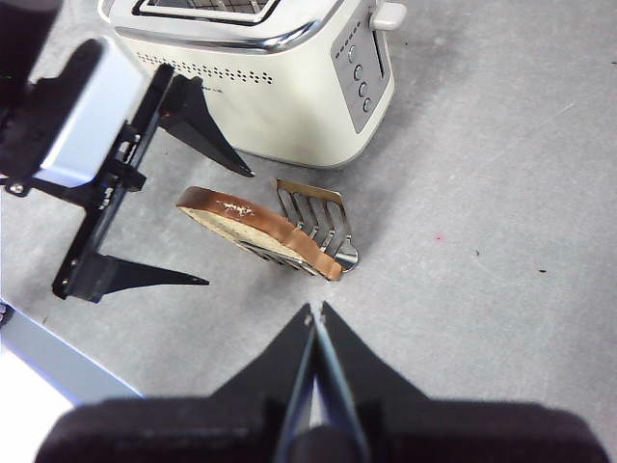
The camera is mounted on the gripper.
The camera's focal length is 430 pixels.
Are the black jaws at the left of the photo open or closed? Open
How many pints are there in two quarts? Four pints
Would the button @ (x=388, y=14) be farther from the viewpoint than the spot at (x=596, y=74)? No
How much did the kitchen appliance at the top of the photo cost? Can't tell from the photo
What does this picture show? A cream toaster and a slice of bread resting against a slotted metal utensil on a grey surface, with black robotic grippers in view.
